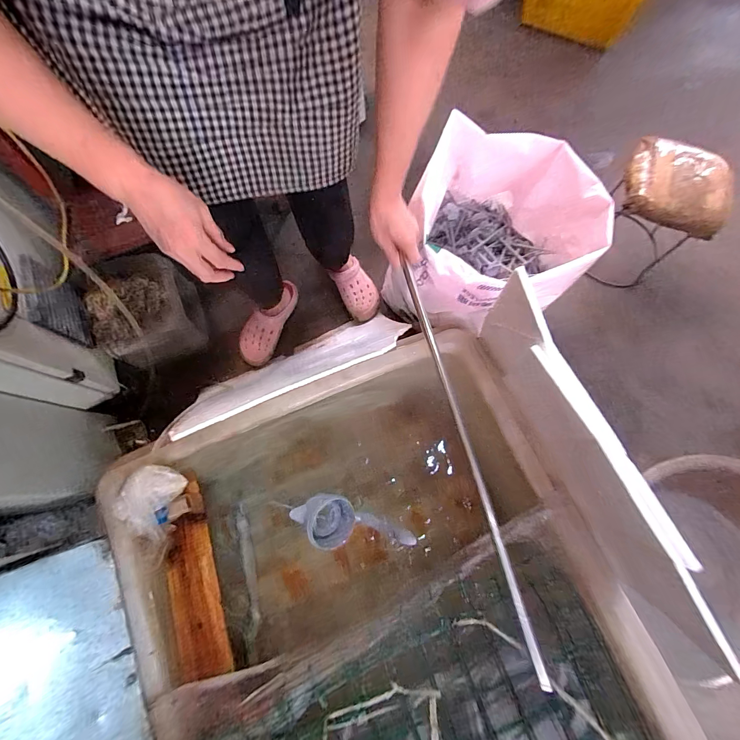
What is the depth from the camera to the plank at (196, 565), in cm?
66.4
